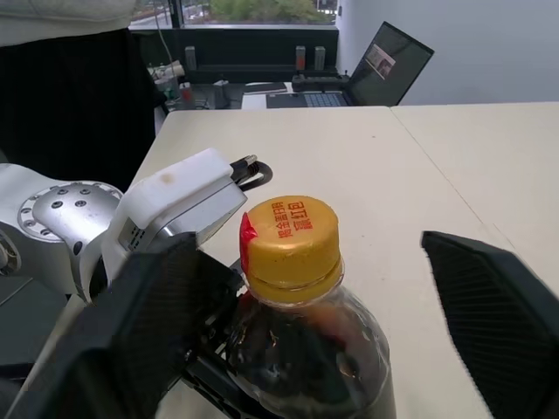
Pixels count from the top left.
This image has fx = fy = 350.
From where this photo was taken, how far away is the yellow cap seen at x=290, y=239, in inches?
3.5 in
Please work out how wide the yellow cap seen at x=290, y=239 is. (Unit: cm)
2.6 cm
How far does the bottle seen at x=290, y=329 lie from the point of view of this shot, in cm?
10.1 cm
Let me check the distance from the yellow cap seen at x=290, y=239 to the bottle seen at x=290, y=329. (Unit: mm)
30 mm
